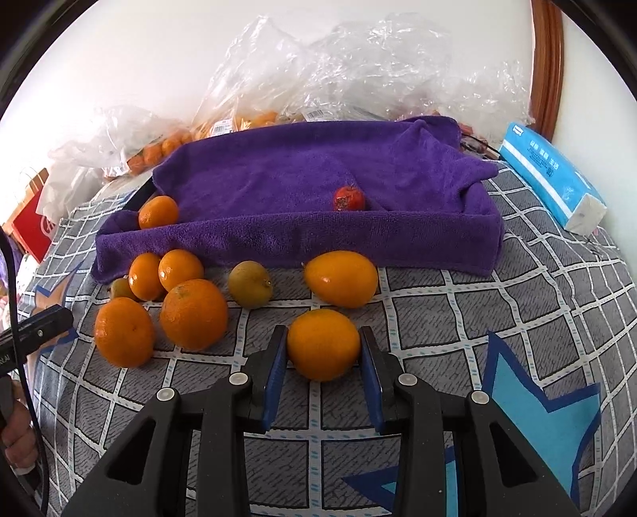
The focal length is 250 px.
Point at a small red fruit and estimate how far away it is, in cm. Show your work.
Pixel: (348, 198)
Endpoints: (333, 198), (364, 197)
Span in the image = √((364 − 333)² + (198 − 197)²) = 31 px
Real span ≈ 2.3 cm
Distance = focal length × real span / span in the image = 250 × 2.3 / 31 = 18.5 cm
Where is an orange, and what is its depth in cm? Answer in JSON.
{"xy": [193, 316], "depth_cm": 10.8}
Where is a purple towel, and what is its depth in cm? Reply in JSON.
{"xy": [253, 194], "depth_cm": 21.6}
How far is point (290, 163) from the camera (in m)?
0.25
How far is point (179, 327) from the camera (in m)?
0.11
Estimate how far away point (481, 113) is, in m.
0.28
